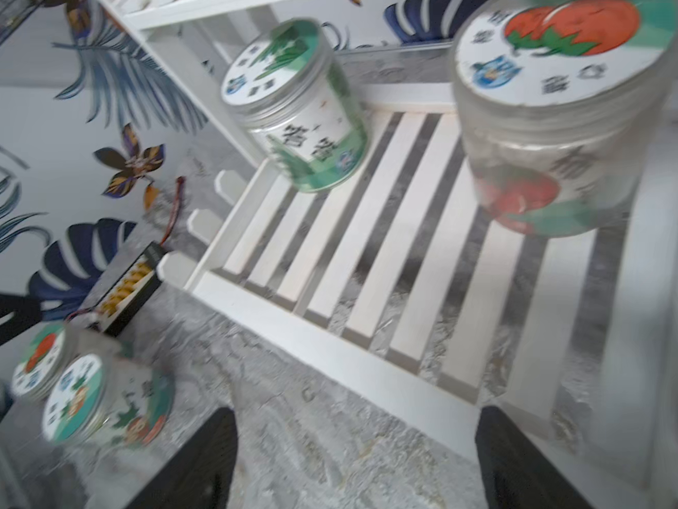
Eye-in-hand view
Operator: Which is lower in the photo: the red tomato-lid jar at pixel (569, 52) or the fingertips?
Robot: the fingertips
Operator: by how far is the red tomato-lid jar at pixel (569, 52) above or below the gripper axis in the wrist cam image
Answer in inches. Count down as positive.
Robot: -3.4
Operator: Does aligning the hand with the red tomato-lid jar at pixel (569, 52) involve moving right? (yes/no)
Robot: yes
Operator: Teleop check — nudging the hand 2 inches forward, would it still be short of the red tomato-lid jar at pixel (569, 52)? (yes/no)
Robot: yes
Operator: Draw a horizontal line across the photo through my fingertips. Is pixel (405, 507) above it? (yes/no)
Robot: no
